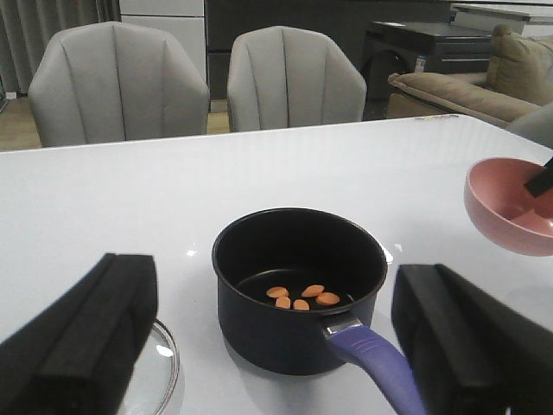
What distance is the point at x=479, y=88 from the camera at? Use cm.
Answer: It's about 160.4 cm away.
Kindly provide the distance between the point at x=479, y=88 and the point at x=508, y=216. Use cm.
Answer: Around 129.1 cm.
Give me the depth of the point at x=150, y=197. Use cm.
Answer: Its depth is about 66.4 cm.
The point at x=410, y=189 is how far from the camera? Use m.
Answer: 0.733 m or so.
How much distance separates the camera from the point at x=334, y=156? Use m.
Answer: That's 0.847 m.
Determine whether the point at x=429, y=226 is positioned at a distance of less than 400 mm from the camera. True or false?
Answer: False.
